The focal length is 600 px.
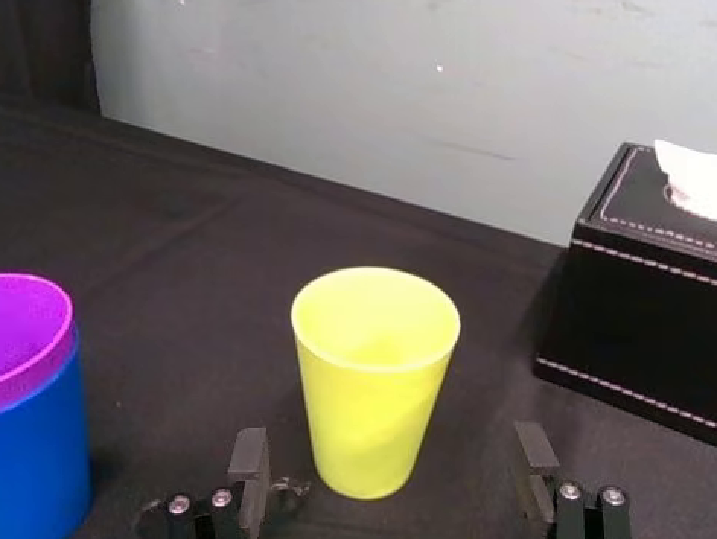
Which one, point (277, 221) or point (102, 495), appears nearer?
point (102, 495)

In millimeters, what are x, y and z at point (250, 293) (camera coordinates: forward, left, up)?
(373, 67, -15)

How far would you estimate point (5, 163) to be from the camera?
51.1 cm

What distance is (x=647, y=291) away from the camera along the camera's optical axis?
0.27 metres

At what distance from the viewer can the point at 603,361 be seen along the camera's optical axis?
0.30 m

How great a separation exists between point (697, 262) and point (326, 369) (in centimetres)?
16.4

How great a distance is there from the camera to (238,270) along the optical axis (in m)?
0.39

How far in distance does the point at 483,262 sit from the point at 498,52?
1.087 feet

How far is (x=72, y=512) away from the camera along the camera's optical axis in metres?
0.23

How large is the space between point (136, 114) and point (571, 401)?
34.98 inches

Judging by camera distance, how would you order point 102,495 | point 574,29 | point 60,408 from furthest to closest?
1. point 574,29
2. point 102,495
3. point 60,408

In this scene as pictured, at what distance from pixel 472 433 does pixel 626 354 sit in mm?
83

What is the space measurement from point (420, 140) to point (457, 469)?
0.53 m

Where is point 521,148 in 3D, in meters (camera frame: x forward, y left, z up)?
(0.682, -0.186, 0.138)

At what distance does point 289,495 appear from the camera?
0.25 meters

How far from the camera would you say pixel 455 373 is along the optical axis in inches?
12.68

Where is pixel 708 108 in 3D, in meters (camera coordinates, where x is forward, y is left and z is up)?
(0.573, -0.337, 0.155)

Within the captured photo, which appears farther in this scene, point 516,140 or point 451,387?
point 516,140

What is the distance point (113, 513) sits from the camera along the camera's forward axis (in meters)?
0.24

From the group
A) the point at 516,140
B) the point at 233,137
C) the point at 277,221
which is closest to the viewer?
the point at 277,221

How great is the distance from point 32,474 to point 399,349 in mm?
145

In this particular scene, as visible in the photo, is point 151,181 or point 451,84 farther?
point 451,84

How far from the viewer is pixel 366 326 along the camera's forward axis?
26.0 cm
